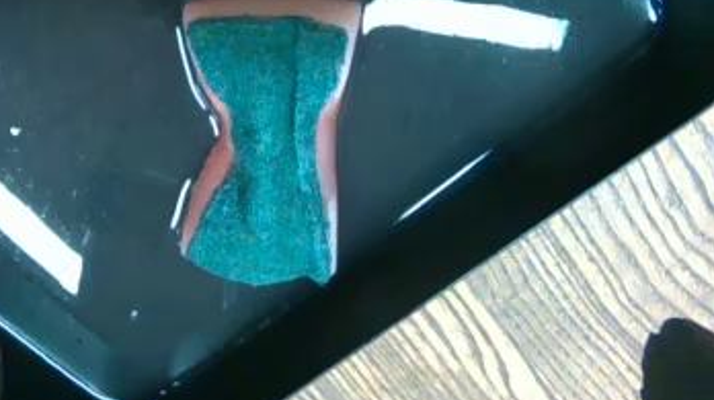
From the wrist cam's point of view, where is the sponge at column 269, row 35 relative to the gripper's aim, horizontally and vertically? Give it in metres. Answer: 0.015 metres left; 0.010 metres up.
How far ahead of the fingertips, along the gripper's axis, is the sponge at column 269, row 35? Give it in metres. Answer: About 0.104 metres.
